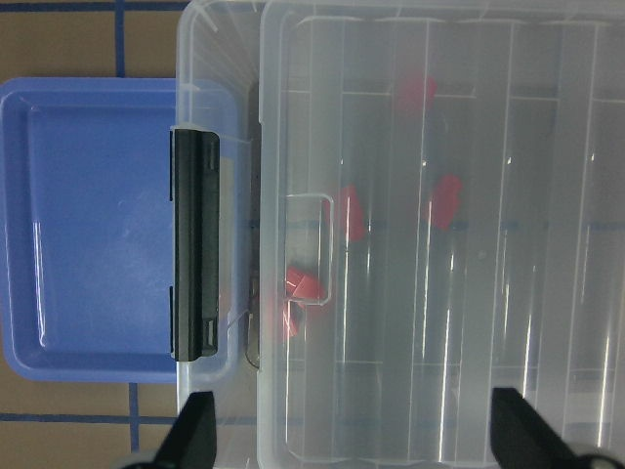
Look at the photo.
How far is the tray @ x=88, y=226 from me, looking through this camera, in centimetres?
51.5 cm

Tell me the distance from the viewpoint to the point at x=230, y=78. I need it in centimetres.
42.6 cm

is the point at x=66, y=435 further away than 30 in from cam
no

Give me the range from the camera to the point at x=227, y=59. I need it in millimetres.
397 mm

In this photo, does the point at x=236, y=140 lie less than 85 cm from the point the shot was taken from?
yes

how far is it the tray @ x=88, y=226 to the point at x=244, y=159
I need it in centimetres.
19.7 cm

